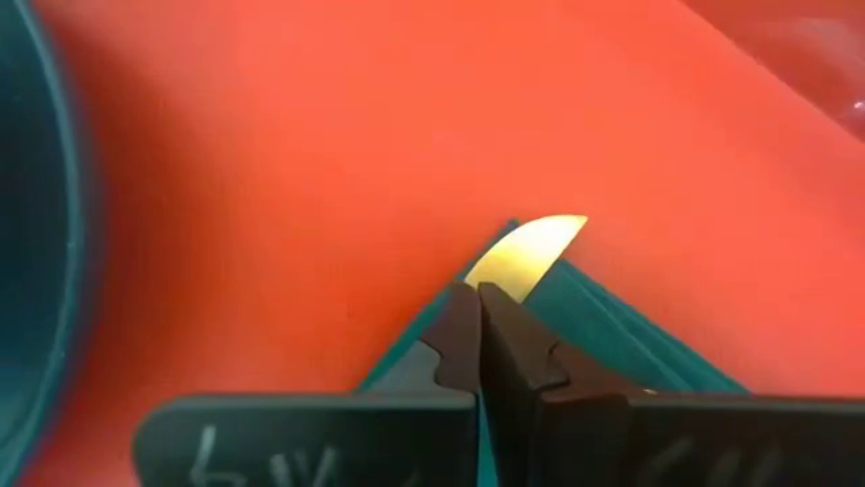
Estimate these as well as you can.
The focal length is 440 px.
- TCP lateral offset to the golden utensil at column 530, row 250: right 1.5 centimetres
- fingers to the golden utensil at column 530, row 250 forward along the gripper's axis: 1.3 centimetres
